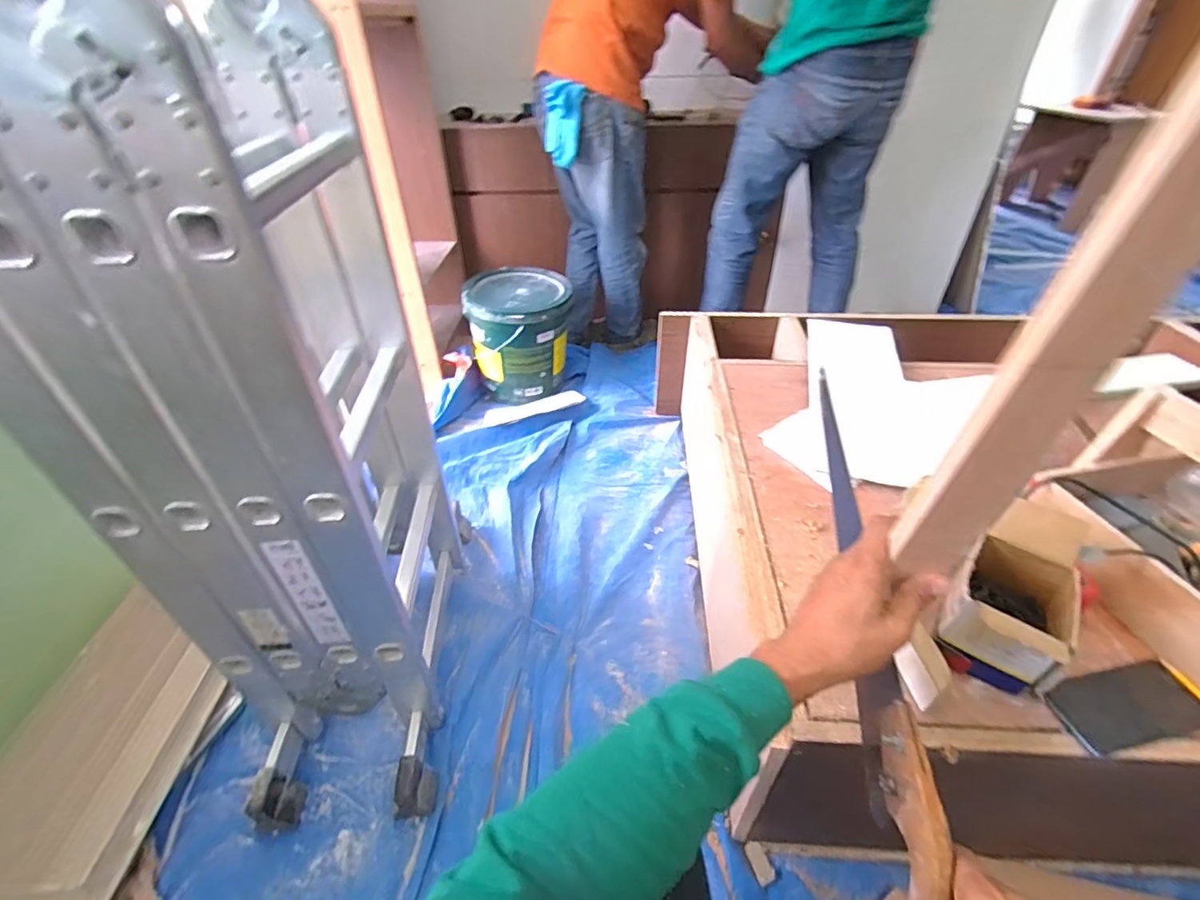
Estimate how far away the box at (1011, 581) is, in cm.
59.7
